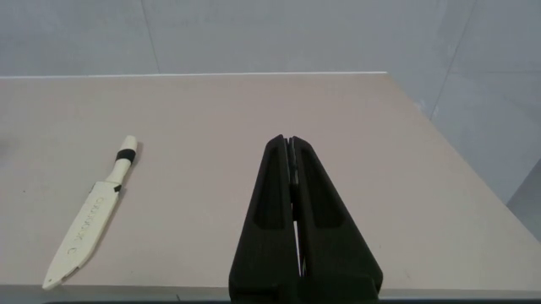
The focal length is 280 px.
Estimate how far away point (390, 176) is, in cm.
37.6
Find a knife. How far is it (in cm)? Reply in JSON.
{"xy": [91, 214], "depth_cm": 32.8}
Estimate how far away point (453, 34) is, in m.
0.675
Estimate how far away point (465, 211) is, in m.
0.330
